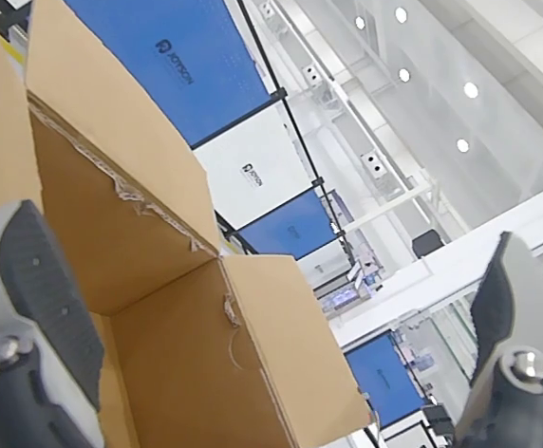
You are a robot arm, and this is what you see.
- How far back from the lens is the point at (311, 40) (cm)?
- Approximately 887.0 cm.
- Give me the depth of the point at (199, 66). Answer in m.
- The camera is 2.814 m from the point at (199, 66).
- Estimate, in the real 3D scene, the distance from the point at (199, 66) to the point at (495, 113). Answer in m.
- 5.851 m
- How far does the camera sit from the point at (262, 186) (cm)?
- It's roughly 409.8 cm from the lens.
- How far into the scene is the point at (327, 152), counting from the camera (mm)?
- 8588 mm, roughly.
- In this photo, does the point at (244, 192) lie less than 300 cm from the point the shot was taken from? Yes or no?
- no
